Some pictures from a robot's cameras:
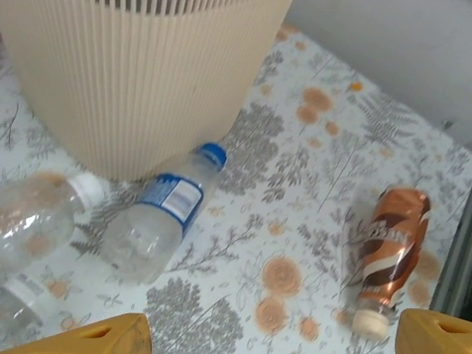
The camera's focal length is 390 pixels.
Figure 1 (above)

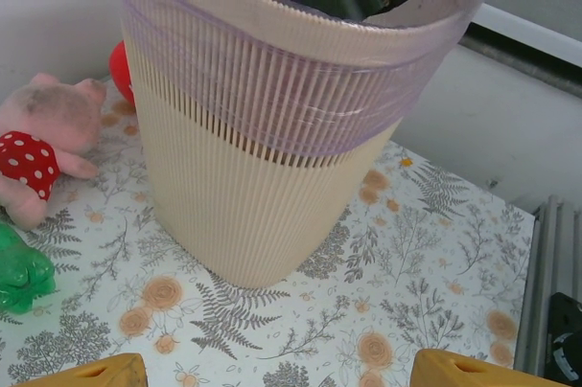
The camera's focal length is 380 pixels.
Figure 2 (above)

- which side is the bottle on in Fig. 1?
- left
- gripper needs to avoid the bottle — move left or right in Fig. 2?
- right
